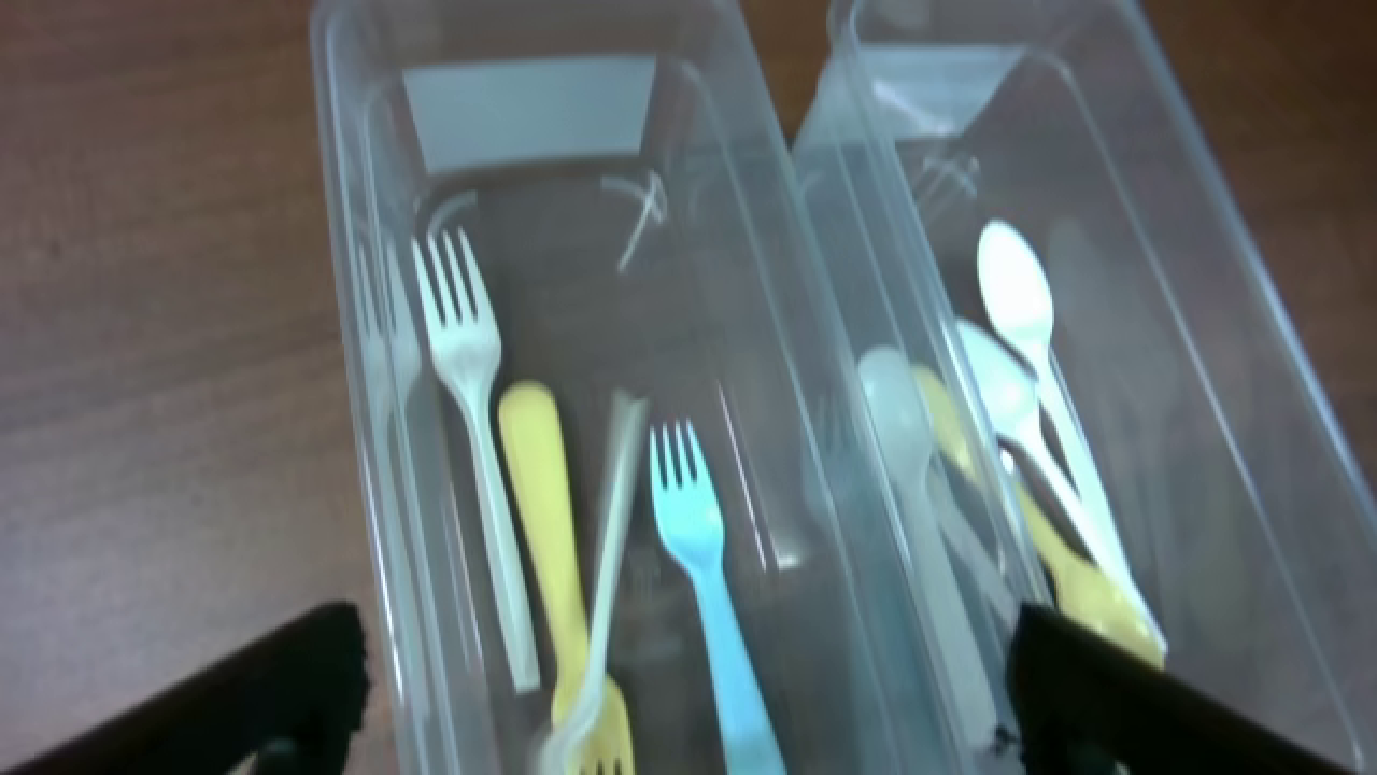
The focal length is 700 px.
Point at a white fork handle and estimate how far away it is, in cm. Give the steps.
Position in the image: (500, 537)
Edges: (473, 394), (528, 691)
Span in the image = sqrt((528 - 473)^2 + (691 - 394)^2) = 302 px
Actual span ≈ 11.0 cm
Distance from the camera = focal length * actual span / span in the image = 700 * 11.0 / 302 = 25.5 cm
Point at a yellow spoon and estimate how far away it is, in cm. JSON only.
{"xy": [1091, 601], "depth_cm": 28.7}
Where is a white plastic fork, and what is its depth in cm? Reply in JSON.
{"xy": [461, 323], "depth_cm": 27.3}
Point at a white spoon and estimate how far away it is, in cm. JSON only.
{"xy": [900, 420], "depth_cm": 29.1}
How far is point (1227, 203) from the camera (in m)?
0.24
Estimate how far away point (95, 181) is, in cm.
26.9
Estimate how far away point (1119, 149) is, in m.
0.28
